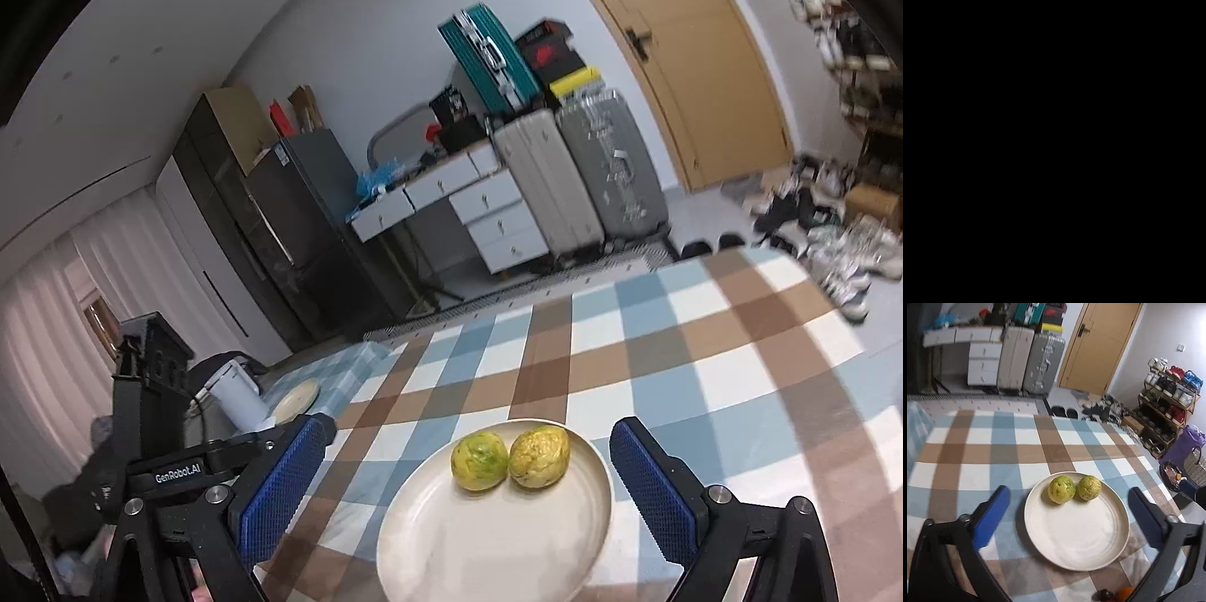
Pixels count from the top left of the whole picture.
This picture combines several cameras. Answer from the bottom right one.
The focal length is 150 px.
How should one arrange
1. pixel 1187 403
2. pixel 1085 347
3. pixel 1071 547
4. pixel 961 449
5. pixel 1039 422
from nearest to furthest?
pixel 1071 547, pixel 961 449, pixel 1039 422, pixel 1187 403, pixel 1085 347

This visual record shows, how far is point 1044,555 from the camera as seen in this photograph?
196 millimetres

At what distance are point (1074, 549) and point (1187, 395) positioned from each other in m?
1.835

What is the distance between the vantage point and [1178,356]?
1256 mm

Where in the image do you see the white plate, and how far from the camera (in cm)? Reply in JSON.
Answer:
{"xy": [1077, 537], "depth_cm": 25.7}

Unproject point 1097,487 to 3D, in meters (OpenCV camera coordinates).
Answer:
(0.087, 0.077, 0.301)

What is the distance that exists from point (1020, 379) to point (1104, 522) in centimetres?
164.8

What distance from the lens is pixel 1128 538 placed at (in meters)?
0.248

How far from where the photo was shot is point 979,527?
0.067 m

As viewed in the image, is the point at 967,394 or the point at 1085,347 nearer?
the point at 967,394

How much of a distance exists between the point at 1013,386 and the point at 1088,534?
168.3 centimetres

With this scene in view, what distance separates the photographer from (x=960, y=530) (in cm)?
5.9

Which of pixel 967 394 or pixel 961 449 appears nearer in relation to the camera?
pixel 961 449

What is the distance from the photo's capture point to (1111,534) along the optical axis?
270 mm

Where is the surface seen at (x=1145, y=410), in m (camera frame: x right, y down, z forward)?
(1.266, -0.596, 1.797)

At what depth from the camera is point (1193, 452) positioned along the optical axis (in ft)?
2.876

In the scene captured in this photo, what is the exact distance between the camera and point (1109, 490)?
13.21 inches

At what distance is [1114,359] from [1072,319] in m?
1.175
